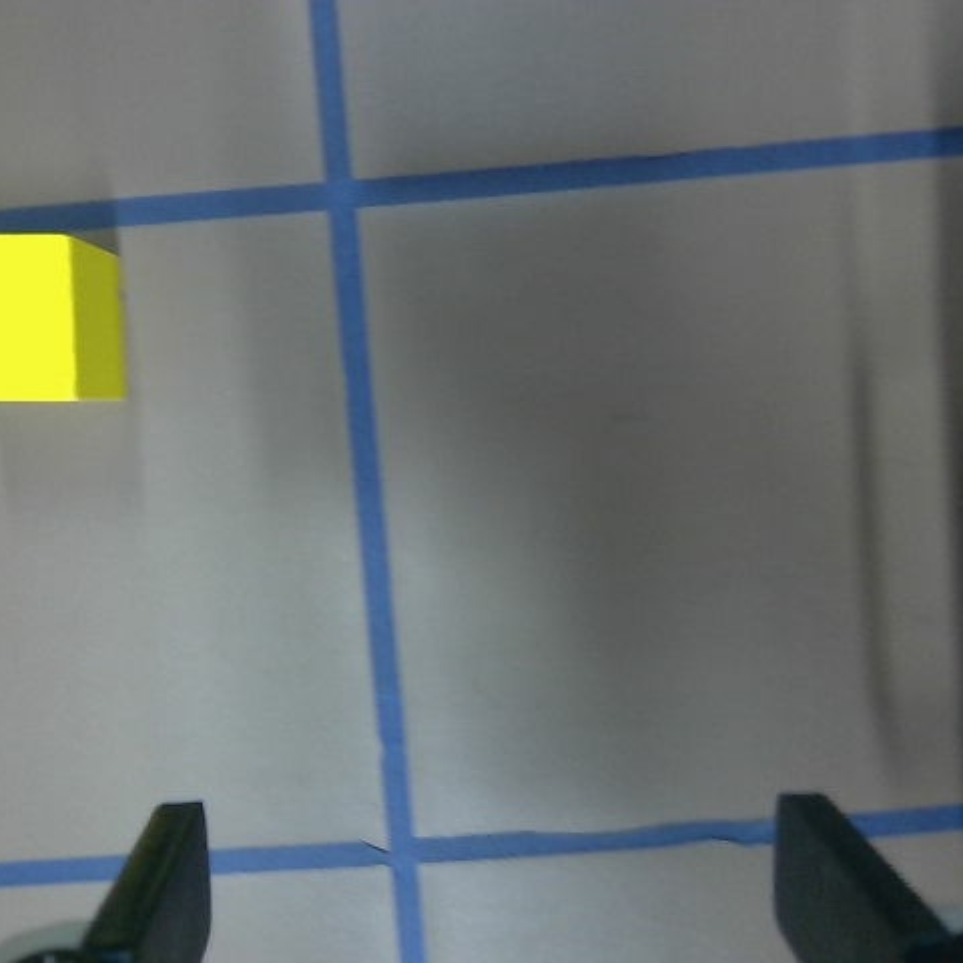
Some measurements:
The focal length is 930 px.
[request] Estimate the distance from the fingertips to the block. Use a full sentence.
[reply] Measured from the fingertips, the block is 21.6 cm away.
